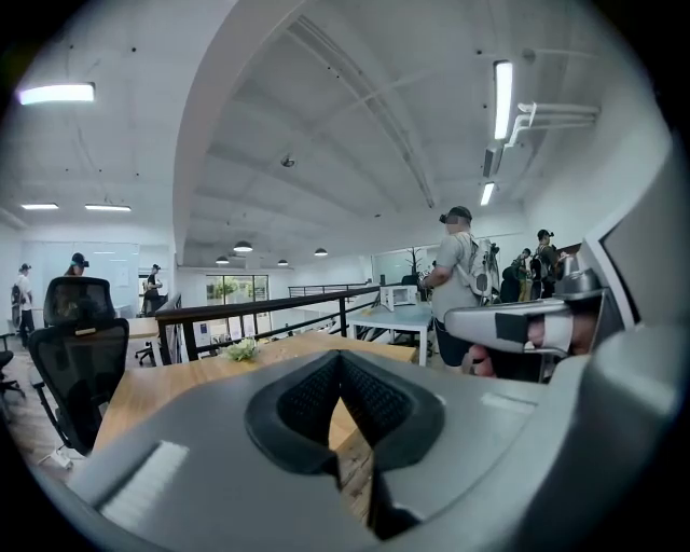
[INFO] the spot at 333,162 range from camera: 3.12 meters
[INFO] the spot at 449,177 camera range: 3.35 meters
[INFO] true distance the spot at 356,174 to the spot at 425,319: 3.51 meters
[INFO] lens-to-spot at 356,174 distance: 3.48 meters
